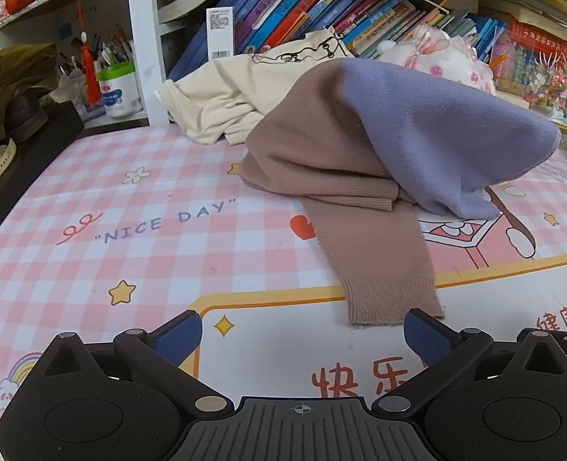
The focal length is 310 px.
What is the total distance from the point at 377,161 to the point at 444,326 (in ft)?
0.639

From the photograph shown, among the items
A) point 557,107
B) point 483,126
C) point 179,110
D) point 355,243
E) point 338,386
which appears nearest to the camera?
point 338,386

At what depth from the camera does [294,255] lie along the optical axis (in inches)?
10.35

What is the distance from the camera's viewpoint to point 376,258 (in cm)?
25.2

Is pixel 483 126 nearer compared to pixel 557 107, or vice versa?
pixel 483 126

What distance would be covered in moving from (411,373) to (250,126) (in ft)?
1.194

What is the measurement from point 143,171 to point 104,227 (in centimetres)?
10.7

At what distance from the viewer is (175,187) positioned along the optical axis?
1.127ft

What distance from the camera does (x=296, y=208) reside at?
1.009 ft

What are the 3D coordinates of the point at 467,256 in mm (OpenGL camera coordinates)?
(171, -24, -256)

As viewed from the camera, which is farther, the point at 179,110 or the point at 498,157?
the point at 179,110

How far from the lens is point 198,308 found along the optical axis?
225 mm

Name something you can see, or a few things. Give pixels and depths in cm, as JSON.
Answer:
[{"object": "pink checked mat", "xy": [135, 249], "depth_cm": 27.1}, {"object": "bookshelf", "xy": [303, 10], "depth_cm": 43.4}]

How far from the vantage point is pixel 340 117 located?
25.1cm

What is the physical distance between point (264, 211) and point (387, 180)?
12.3 centimetres

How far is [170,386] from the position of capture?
0.066m

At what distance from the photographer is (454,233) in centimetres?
27.9

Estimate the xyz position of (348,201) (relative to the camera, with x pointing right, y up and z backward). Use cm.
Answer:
(6.2, 2.7, -29.6)
